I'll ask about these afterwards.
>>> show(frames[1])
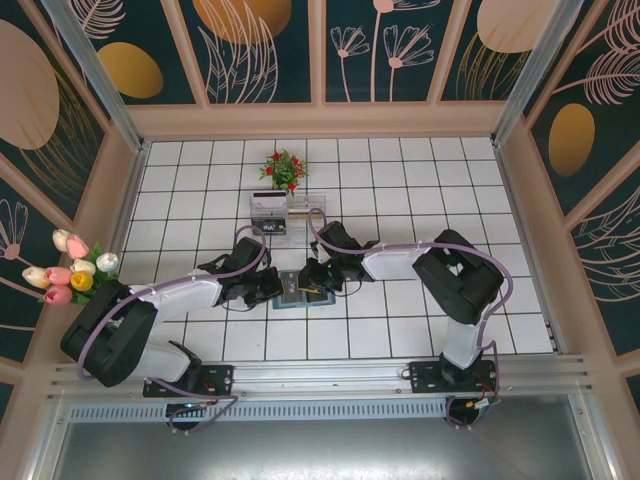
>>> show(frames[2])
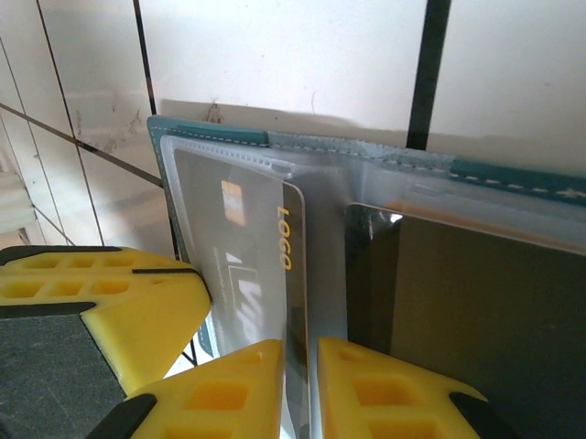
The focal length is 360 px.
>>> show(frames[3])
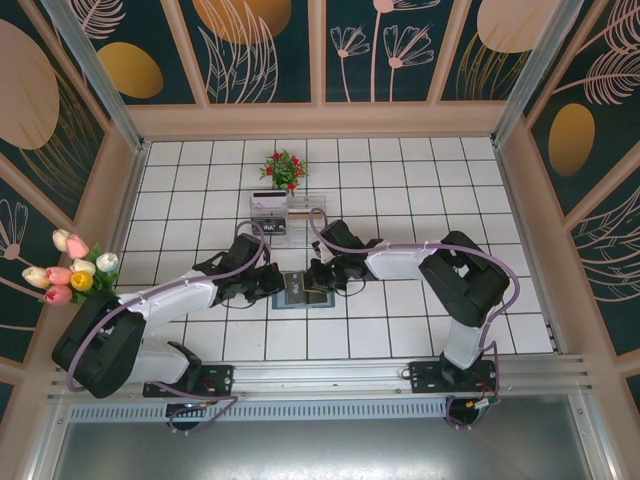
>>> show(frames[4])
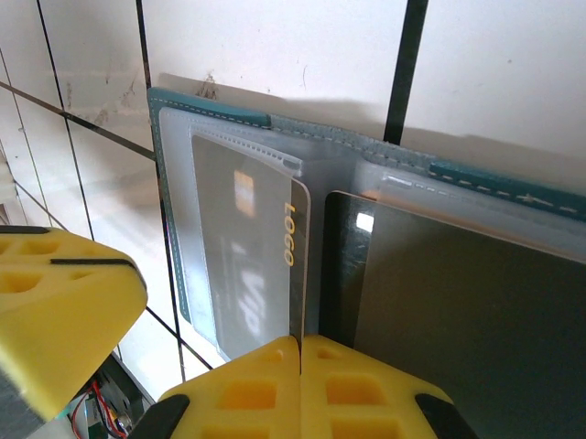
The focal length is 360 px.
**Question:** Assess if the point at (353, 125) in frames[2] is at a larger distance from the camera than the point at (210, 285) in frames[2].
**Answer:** No.

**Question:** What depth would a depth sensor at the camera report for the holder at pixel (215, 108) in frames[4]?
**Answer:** The holder at pixel (215, 108) in frames[4] sits about 10.1 centimeters away.

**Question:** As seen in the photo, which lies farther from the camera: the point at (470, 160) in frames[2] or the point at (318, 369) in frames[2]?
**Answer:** The farther one is the point at (318, 369) in frames[2].

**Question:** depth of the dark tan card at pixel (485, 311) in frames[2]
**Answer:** Around 5.9 centimeters.

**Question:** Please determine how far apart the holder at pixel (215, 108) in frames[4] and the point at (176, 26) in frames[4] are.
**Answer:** ~3.4 centimeters

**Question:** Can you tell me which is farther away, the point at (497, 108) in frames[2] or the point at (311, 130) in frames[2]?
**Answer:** Looks like the point at (311, 130) in frames[2].

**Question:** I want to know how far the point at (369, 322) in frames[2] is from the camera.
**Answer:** Its depth is about 7.8 centimeters.

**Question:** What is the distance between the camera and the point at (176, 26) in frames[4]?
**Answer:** 11.1 centimeters.

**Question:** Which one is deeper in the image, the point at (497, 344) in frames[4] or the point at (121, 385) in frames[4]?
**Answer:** The point at (121, 385) in frames[4] is further away.

